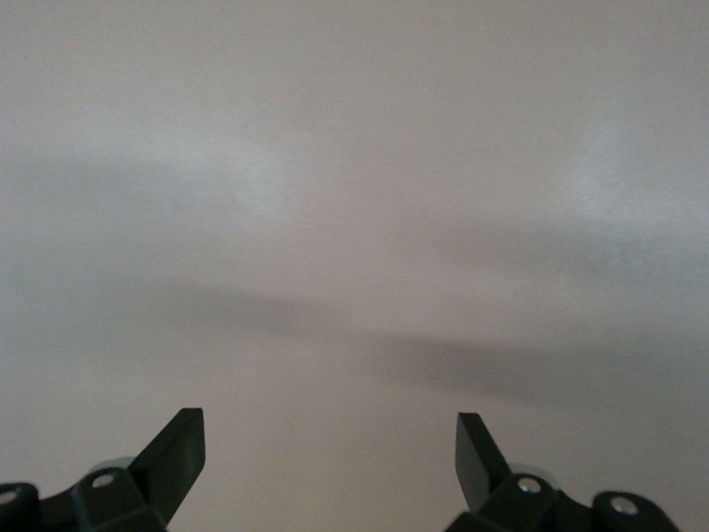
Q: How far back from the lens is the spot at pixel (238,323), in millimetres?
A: That's 305 mm.
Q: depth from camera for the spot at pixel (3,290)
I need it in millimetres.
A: 320 mm or so.
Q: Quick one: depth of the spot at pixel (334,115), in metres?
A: About 0.278 m from the camera.
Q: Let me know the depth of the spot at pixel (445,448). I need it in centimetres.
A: 30.3 cm from the camera.
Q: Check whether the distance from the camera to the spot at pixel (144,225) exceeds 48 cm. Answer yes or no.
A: no
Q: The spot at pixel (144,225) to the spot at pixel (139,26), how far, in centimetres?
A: Best guess: 13.2 cm.
